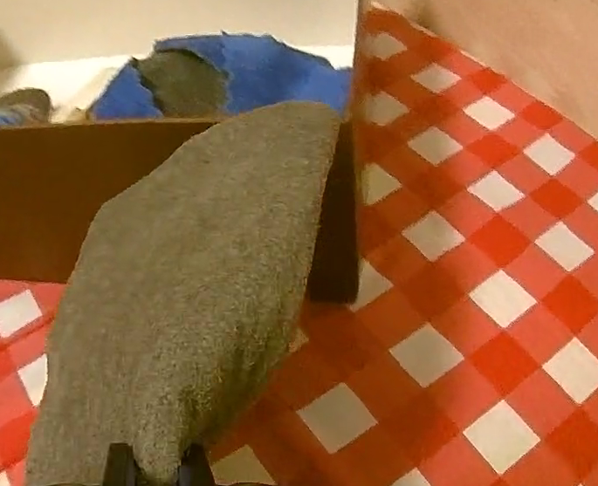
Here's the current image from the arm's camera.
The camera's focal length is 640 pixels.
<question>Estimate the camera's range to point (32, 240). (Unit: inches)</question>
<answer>~12.9 inches</answer>
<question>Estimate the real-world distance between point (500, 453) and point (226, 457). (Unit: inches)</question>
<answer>~4.9 inches</answer>
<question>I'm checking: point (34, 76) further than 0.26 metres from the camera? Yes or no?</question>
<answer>Yes</answer>
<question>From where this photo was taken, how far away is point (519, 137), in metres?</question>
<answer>~0.408 metres</answer>
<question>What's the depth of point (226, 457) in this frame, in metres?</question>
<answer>~0.281 metres</answer>
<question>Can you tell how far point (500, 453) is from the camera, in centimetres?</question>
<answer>~27.2 centimetres</answer>
